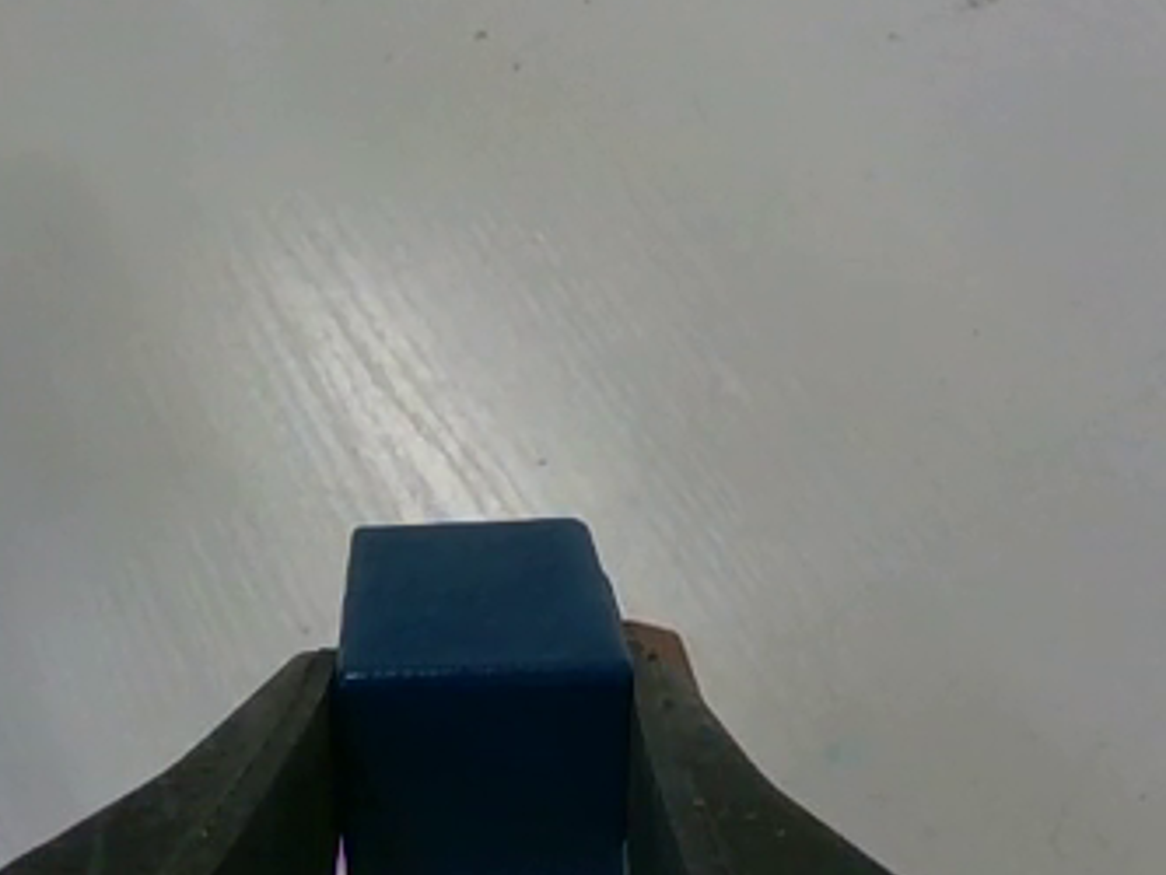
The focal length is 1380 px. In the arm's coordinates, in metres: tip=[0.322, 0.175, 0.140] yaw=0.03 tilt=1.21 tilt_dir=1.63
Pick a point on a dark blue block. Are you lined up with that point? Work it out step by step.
Dark blue block: at (481, 656)
Where the gripper would land, going straight down: (484, 691)
Error right in the image ≈ 0.001 m
Error up in the image ≈ 0.000 m
Image right, in the arm's axes = (cos(yaw), sin(yaw)) = (cos(0.03), sin(0.03)) = (1.000, 0.030)
Image up, in the arm's axes = (-sin(yaw), cos(yaw)) = (-0.030, 1.000)
Move = error right × image right + error up × image up = 0.001 × (1.000, 0.030) + 0.000 × (-0.030, 1.000) = (0.001, 0.000) m
Target = tip + move = (0.322, 0.175) + (0.001, 0.000) = (0.323, 0.175) m
Distance to move = √(0.001² + 0.000²) = 0.001 m
Lined up (within 0.02 m)? 0.001 < 0.02, so yes
